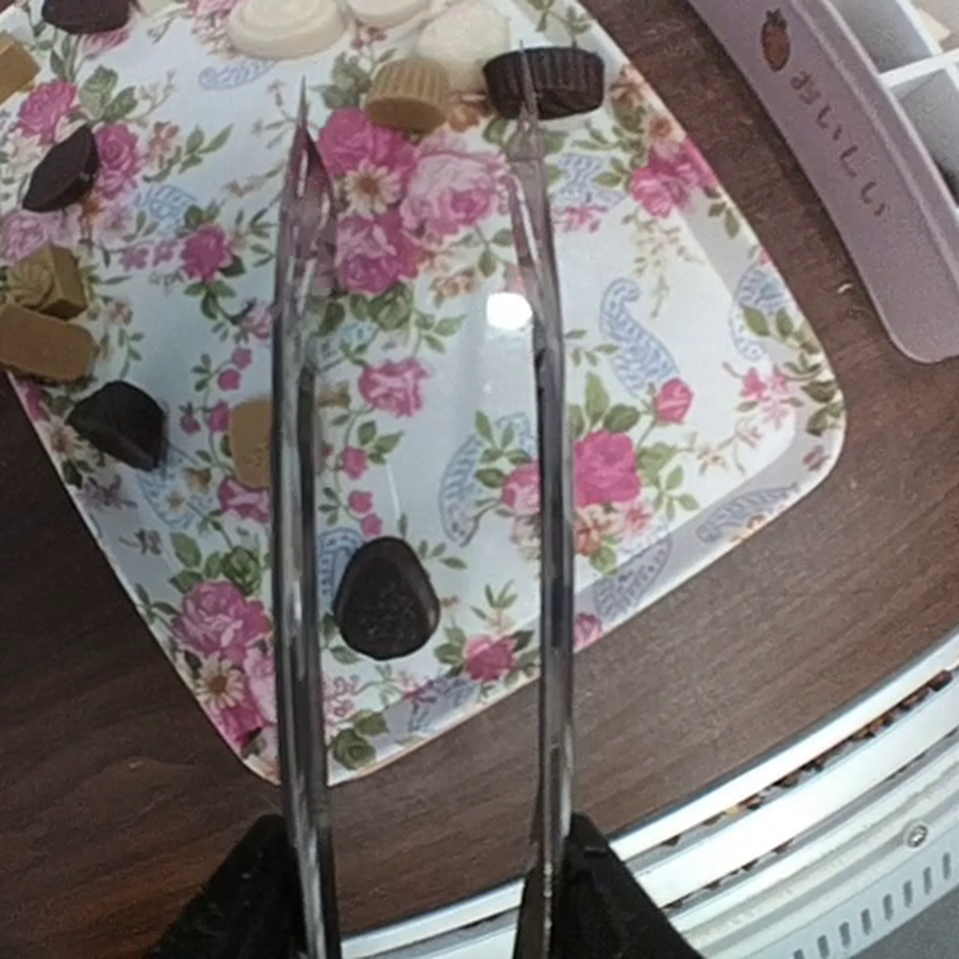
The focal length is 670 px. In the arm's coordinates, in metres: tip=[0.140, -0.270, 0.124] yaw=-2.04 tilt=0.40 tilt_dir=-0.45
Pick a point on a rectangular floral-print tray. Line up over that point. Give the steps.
Rectangular floral-print tray: at (706, 400)
Spot straight below the gripper: (424, 665)
Error right in the picture ≈ 0.085 m
Error up in the picture ≈ 0.080 m
Picture right, in the arm's axes = (cos(yaw), sin(yaw)) = (cos(-2.04), sin(-2.04)) = (-0.452, -0.892)
Picture up, in the arm's axes = (-sin(yaw), cos(yaw)) = (0.892, -0.452)
Move = error right × picture right + error up × picture up = 0.085 × (-0.452, -0.892) + 0.080 × (0.892, -0.452) = (0.033, -0.112) m
Target = tip + move = (0.140, -0.270) + (0.033, -0.112) = (0.173, -0.382) m
Distance to move = √(0.033² + (-0.112)²) = 0.117 m
Already lined up (within 0.02 m)? 0.117 ≥ 0.02, so no
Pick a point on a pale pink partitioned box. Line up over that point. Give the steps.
Pale pink partitioned box: at (888, 110)
Spot straight below the gripper: (424, 665)
Error right in the picture ≈ 0.129 m
Error up in the picture ≈ 0.161 m
Picture right, in the arm's axes = (cos(yaw), sin(yaw)) = (cos(-2.04), sin(-2.04)) = (-0.452, -0.892)
Picture up, in the arm's axes = (-sin(yaw), cos(yaw)) = (0.892, -0.452)
Move = error right × picture right + error up × picture up = 0.129 × (-0.452, -0.892) + 0.161 × (0.892, -0.452) = (0.085, -0.188) m
Target = tip + move = (0.140, -0.270) + (0.085, -0.188) = (0.225, -0.458) m
Distance to move = √(0.085² + (-0.188)²) = 0.206 m
Already lined up (within 0.02 m)? 0.206 ≥ 0.02, so no
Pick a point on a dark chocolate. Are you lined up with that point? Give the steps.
Dark chocolate: at (66, 170)
Spot straight below the gripper: (424, 665)
Error right in the picture ≈ -0.115 m
Error up in the picture ≈ 0.156 m
Picture right, in the arm's axes = (cos(yaw), sin(yaw)) = (cos(-2.04), sin(-2.04)) = (-0.452, -0.892)
Picture up, in the arm's axes = (-sin(yaw), cos(yaw)) = (0.892, -0.452)
Move = error right × picture right + error up × picture up = -0.115 × (-0.452, -0.892) + 0.156 × (0.892, -0.452) = (0.191, 0.032) m
Target = tip + move = (0.140, -0.270) + (0.191, 0.032) = (0.331, -0.238) m
Distance to move = √(0.191² + 0.032²) = 0.194 m
Lined up (within 0.02 m)? 0.194 ≥ 0.02, so no
